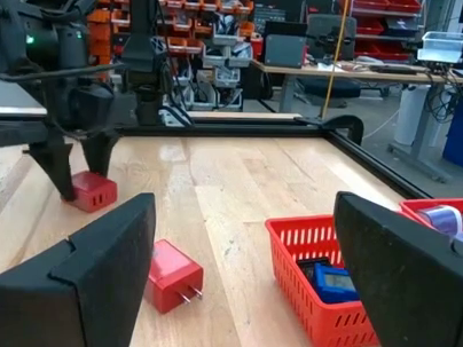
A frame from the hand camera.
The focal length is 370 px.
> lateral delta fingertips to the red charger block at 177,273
37 mm to the left or so.
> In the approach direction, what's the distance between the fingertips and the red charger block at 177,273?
161 mm more.
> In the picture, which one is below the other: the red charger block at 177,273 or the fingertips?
In the picture, the red charger block at 177,273 is below the fingertips.
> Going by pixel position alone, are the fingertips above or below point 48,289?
In the photo, the fingertips are above point 48,289.
